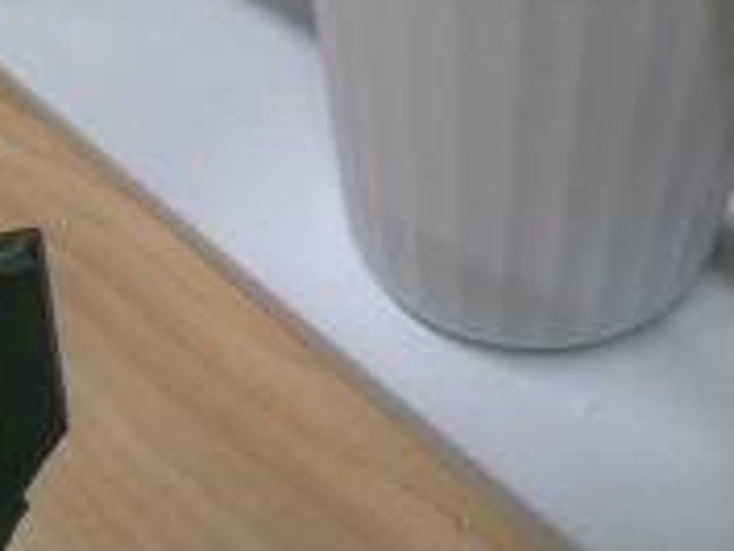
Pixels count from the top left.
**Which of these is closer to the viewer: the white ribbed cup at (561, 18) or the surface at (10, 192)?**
The white ribbed cup at (561, 18).

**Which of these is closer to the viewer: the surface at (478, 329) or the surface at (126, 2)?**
The surface at (478, 329).

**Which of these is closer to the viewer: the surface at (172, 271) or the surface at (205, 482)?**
The surface at (205, 482).

